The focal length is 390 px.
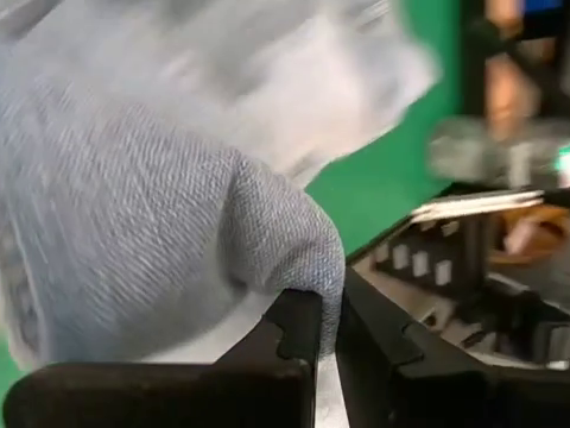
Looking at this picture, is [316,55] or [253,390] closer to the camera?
[253,390]

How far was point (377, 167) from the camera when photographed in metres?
0.447

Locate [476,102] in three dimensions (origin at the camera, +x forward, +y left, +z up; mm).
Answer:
(525, -260, 151)

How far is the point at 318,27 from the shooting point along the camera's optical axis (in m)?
0.328

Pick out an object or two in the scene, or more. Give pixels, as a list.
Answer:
- light blue denim jeans [132, 203]

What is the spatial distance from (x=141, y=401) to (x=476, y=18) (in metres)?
0.562

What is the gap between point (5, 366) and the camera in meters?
0.251

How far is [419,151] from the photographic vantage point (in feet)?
1.611

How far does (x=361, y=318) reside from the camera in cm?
7.3

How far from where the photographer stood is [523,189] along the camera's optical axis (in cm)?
44.1

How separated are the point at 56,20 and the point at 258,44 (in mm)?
141

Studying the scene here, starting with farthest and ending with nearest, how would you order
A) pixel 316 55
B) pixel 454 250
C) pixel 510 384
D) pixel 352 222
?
pixel 454 250, pixel 352 222, pixel 316 55, pixel 510 384

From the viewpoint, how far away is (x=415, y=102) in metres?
0.463

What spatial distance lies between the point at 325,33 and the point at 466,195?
1.028 ft

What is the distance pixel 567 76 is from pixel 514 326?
41.4cm

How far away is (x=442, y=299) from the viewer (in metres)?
0.681

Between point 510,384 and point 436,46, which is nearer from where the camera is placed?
point 510,384

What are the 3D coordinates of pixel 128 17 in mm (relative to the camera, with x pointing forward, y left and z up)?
(254, 104, 131)
